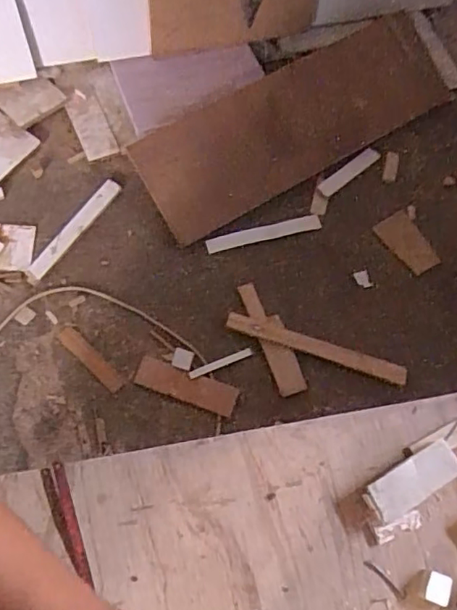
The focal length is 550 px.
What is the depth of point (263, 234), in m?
1.609
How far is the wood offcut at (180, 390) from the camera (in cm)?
145.8
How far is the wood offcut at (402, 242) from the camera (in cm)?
166.4
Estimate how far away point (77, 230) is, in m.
1.554
